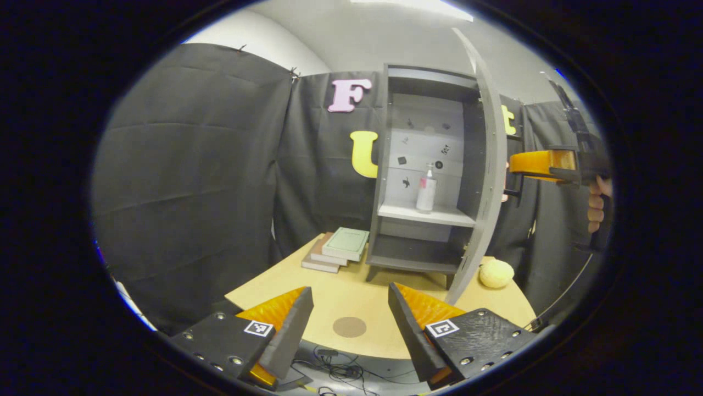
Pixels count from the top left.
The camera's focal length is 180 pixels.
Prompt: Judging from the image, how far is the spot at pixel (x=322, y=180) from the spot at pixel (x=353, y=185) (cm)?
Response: 20.4 centimetres.

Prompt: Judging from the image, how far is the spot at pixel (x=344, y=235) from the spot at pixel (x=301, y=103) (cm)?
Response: 108.1 centimetres.

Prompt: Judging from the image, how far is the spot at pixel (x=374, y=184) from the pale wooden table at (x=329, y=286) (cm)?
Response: 69.2 centimetres.

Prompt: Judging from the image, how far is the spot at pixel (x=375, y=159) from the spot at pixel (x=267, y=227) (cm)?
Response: 87.2 centimetres.

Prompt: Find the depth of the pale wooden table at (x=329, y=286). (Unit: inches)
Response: 24.6 inches.

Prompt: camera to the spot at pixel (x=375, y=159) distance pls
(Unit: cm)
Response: 101.7 centimetres.

